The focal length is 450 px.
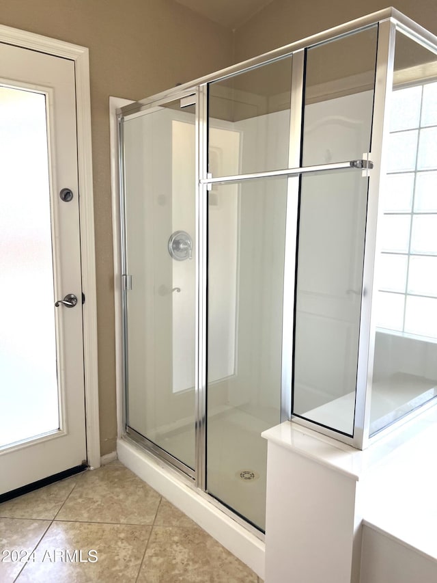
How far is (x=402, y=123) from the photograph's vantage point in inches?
54.7

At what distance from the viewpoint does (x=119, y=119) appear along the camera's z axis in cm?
234

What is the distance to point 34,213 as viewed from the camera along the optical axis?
2143mm

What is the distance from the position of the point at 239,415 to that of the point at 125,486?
2.42ft

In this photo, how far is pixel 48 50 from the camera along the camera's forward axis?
2.07 metres

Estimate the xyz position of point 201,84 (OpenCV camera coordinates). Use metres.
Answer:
(-0.07, -0.86, 1.86)

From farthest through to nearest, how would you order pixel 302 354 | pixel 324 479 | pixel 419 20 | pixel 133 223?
pixel 133 223 → pixel 419 20 → pixel 302 354 → pixel 324 479

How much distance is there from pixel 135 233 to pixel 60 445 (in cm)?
119

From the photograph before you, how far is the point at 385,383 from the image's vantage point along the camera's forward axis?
150cm

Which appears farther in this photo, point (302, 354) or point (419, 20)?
point (419, 20)

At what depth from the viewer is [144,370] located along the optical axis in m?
2.47

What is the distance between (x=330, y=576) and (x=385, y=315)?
2.74 feet

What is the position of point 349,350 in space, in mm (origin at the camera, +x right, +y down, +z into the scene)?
(443, 198, 1507)

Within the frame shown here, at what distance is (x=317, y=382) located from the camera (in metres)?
1.62

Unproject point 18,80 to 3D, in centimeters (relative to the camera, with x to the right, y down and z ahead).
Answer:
(-90, -94, 201)

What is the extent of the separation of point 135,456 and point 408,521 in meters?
1.49

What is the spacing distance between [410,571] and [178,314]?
1390 mm

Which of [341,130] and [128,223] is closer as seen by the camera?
[341,130]

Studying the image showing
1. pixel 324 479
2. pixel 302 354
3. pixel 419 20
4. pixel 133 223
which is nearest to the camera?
pixel 324 479

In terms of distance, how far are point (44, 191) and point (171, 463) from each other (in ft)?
4.87

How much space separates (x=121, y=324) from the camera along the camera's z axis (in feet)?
8.25

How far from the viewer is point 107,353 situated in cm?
249
